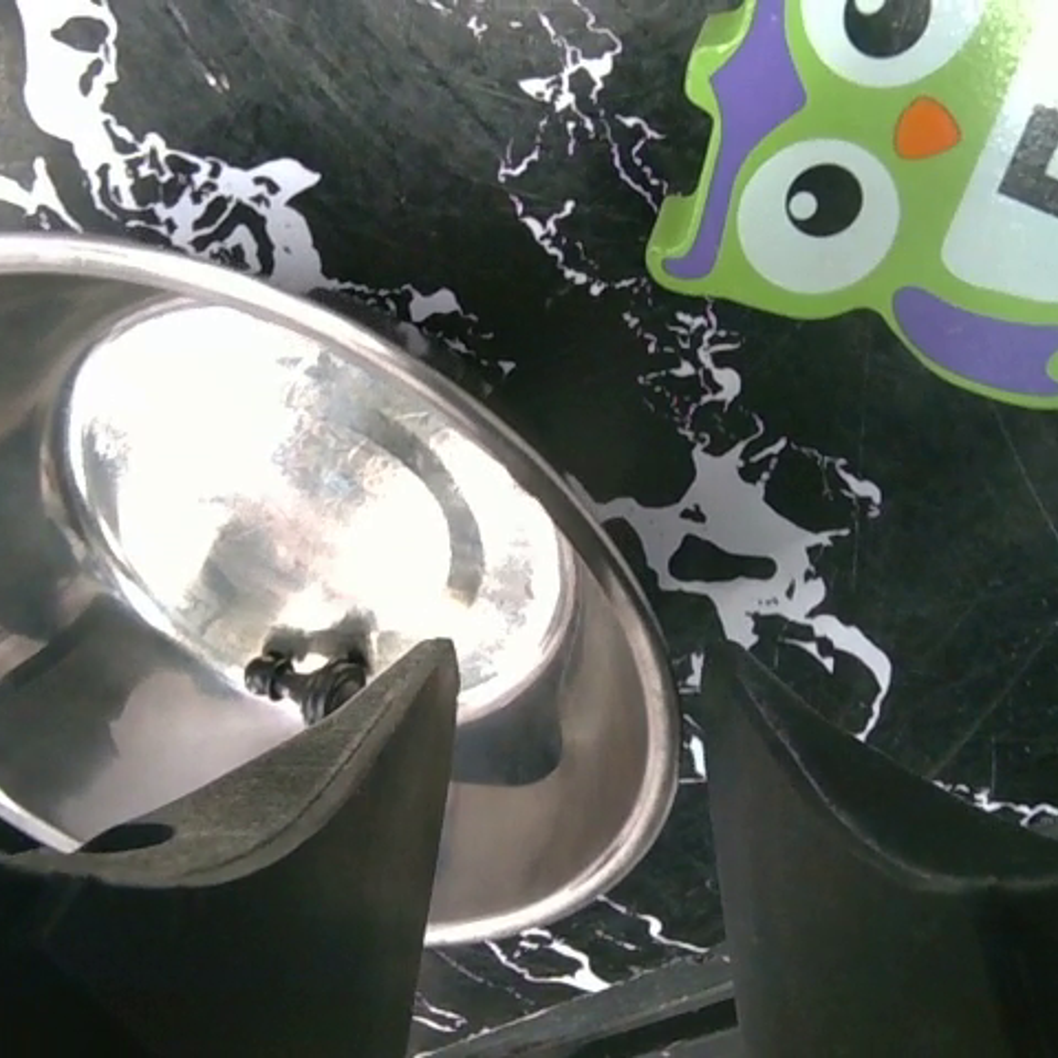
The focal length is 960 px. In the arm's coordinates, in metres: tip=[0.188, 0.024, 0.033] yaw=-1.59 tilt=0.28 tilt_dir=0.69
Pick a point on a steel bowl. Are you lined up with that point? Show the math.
Steel bowl: at (115, 479)
Spot straight below the gripper: (591, 617)
Offset right in the image: about -0.088 m
Offset up in the image: about 0.011 m
Image right, in the arm's axes = (cos(yaw), sin(yaw)) = (cos(-1.59), sin(-1.59)) = (-0.019, -1.000)
Image up, in the arm's axes = (-sin(yaw), cos(yaw)) = (1.000, -0.019)
Move = offset right * image right + offset up * image up = -0.088 * (-0.019, -1.000) + 0.011 * (1.000, -0.019) = (0.013, 0.088) m
Goal = tip + move = (0.188, 0.024) + (0.013, 0.088) = (0.201, 0.112) m
Length of the move = sqrt(0.013^2 + 0.088^2) = 0.089 m
Lined up (within 0.02 m)? 0.089 >= 0.02, so no
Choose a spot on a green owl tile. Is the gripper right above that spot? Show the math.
Green owl tile: at (1010, 170)
Spot straight below the gripper: (591, 617)
Offset right in the image: about 0.046 m
Offset up in the image: about 0.077 m
Image right, in the arm's axes = (cos(yaw), sin(yaw)) = (cos(-1.59), sin(-1.59)) = (-0.019, -1.000)
Image up, in the arm's axes = (-sin(yaw), cos(yaw)) = (1.000, -0.019)
Move = offset right * image right + offset up * image up = 0.046 * (-0.019, -1.000) + 0.077 * (1.000, -0.019) = (0.076, -0.047) m
Goal = tip + move = (0.188, 0.024) + (0.076, -0.047) = (0.264, -0.023) m
Length of the move = sqrt(0.076^2 + (-0.047)^2) = 0.089 m
Lined up (within 0.02 m)? 0.089 >= 0.02, so no
